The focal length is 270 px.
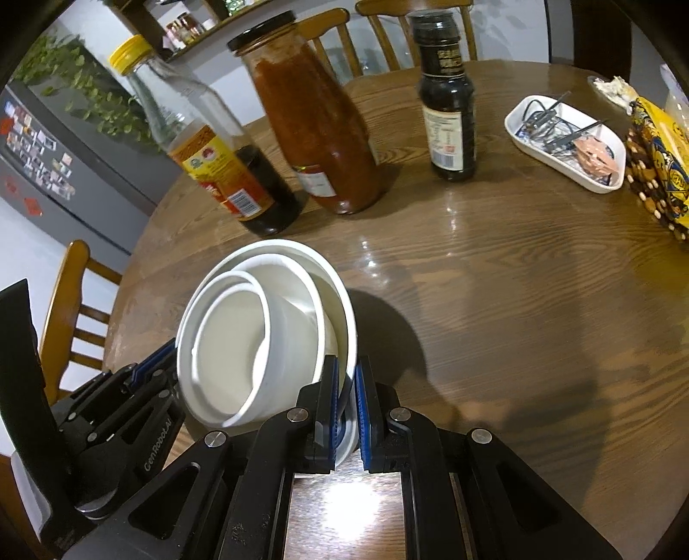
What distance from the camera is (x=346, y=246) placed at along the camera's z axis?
229mm

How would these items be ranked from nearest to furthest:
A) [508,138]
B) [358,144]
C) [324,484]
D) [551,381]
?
[551,381]
[324,484]
[358,144]
[508,138]

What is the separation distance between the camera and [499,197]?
19.4 centimetres

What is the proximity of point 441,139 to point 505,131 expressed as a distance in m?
0.131

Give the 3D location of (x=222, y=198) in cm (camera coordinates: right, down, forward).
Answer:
(-10.7, -8.5, 20.8)

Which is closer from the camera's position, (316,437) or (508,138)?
(316,437)

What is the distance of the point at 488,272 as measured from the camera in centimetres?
17.6

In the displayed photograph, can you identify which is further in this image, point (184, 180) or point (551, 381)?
point (184, 180)

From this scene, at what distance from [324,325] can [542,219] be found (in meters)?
0.202

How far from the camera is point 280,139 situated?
170 millimetres

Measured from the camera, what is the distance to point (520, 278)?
0.165 metres

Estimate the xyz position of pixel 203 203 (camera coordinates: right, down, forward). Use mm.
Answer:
(-225, -147, 369)

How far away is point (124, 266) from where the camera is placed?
1133mm

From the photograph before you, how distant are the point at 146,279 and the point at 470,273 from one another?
46.0 cm

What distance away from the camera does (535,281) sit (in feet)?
0.522

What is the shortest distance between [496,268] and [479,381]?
8.4 cm

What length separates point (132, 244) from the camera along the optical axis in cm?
106.2
